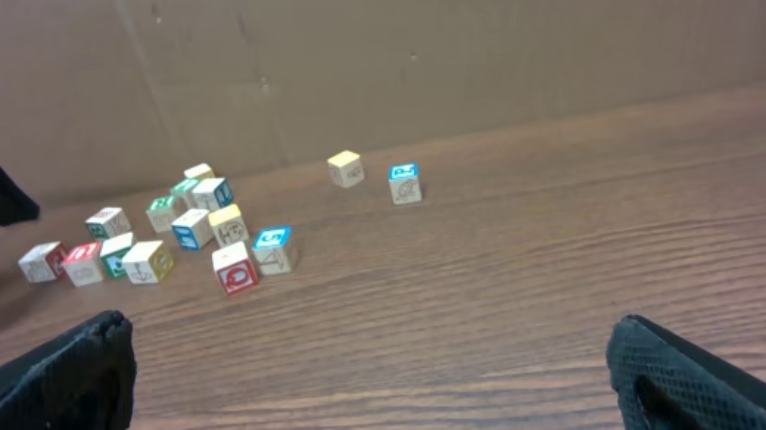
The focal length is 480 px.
[request] How far ahead of the fingertips, along the gripper's axis, is the white block at (192, 226) in inches? Number only.
[reply] 13.4
[request] Which way should the end effector shift to line up with the white block at (192, 226), left or right?
[reply] left
